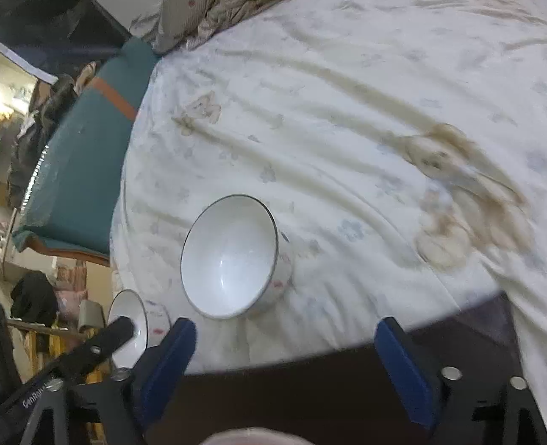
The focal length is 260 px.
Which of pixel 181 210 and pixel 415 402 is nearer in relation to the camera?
pixel 415 402

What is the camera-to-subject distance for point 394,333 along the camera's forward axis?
0.285ft

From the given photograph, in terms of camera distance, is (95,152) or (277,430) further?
(95,152)

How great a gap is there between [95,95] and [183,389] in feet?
2.27

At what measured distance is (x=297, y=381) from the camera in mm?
196

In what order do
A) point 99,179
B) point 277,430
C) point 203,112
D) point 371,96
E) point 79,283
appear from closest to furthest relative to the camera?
point 277,430 < point 371,96 < point 203,112 < point 99,179 < point 79,283

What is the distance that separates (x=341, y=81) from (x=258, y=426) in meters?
0.38

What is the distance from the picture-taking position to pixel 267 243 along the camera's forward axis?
0.855 ft

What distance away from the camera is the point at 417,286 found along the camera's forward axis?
17.5 cm

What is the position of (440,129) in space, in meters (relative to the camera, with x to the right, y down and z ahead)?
(0.142, -0.085, 0.182)

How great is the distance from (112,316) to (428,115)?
0.45 meters

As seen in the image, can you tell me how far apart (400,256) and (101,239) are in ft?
1.62

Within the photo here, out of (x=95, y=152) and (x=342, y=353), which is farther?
(x=95, y=152)

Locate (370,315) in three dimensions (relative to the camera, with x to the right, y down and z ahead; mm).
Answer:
(76, 72, 187)

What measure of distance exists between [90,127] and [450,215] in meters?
0.68

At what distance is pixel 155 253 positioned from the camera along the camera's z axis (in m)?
0.36

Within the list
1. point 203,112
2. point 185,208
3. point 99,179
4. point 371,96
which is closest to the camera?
point 371,96

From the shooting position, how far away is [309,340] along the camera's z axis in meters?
0.21

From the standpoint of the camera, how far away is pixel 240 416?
0.21 meters

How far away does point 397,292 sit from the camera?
182 mm

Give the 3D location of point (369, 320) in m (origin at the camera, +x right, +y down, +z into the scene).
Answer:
(0.076, 0.076, 0.186)

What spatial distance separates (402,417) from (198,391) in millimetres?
220

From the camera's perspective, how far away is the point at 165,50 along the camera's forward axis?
2.625 feet
